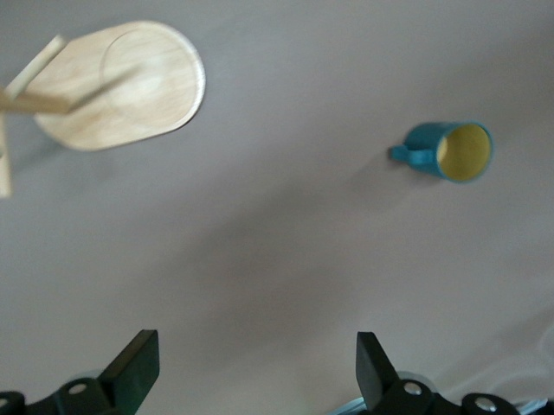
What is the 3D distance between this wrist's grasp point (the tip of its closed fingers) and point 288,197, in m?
0.350

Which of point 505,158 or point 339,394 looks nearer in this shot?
point 505,158

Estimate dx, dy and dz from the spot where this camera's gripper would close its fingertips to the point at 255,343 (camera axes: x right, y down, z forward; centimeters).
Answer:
(-3.0, 16.0, 39.7)

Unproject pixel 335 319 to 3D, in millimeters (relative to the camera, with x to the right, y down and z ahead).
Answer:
(95, 185, 571)

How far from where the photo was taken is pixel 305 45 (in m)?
0.451

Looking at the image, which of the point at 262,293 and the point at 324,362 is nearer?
the point at 262,293

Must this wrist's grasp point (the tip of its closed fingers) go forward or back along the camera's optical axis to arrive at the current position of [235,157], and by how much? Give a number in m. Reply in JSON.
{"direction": "forward", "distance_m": 0.312}

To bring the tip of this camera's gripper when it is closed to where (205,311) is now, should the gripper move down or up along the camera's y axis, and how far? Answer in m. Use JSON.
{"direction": "down", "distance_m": 0.097}

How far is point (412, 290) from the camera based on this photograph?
58.0cm

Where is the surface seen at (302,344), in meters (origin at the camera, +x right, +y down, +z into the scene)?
(0.039, 0.229, 0.575)

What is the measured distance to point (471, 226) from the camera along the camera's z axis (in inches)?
22.30

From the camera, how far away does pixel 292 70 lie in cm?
45.7

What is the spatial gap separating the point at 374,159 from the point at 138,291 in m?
0.410

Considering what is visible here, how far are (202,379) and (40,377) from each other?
0.249 meters

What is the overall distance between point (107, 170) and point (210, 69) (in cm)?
19.5

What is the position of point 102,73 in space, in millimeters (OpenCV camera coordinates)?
(-223, -174, 418)

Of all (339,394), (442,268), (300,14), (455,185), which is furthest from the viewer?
(339,394)

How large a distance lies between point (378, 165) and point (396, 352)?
0.349m

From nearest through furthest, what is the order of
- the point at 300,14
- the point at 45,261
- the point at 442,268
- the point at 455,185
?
the point at 300,14 → the point at 45,261 → the point at 455,185 → the point at 442,268

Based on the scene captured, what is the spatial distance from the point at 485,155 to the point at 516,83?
0.560 feet

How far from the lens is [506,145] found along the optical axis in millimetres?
539

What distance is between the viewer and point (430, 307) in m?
0.596

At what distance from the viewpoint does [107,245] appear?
481mm

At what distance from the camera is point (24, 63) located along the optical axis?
40.8 centimetres

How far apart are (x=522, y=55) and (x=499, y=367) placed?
1.876 ft

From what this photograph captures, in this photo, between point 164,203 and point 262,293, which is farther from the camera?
point 262,293

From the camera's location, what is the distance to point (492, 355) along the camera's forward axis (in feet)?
2.134
